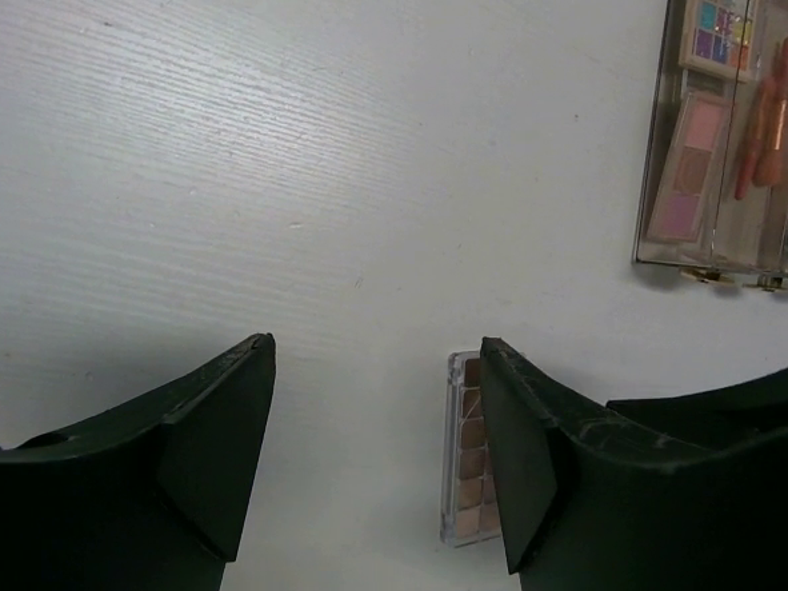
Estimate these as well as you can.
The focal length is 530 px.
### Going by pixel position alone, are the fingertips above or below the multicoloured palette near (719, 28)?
below

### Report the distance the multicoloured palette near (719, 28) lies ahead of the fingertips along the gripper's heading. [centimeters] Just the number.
29.5

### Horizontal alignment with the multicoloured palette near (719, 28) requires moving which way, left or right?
right

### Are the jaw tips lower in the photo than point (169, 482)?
no

